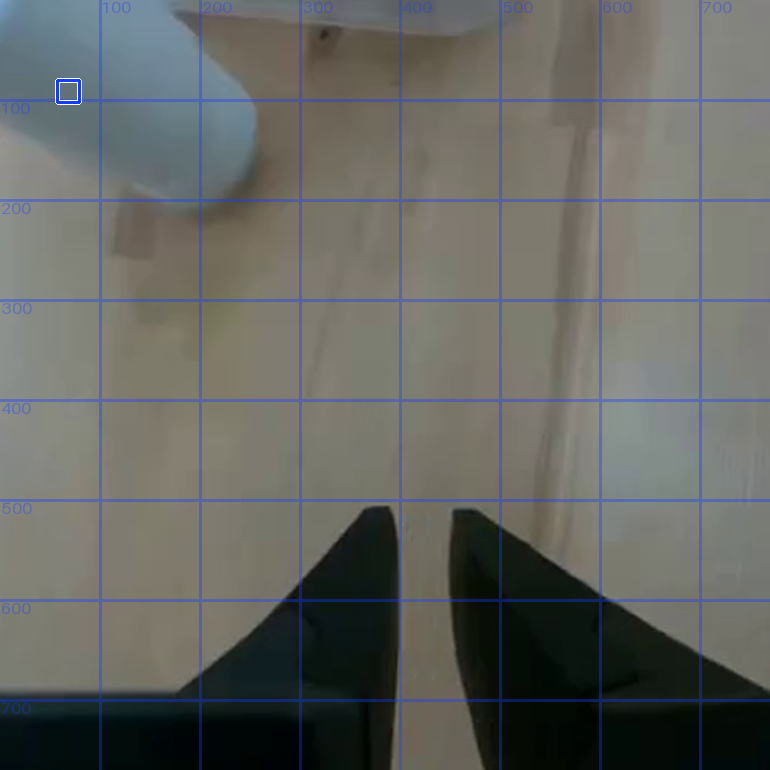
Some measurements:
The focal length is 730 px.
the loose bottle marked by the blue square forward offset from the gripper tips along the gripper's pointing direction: 6 centimeters
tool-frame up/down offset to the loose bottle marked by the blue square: up by 7 centimeters
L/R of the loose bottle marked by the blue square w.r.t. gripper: left
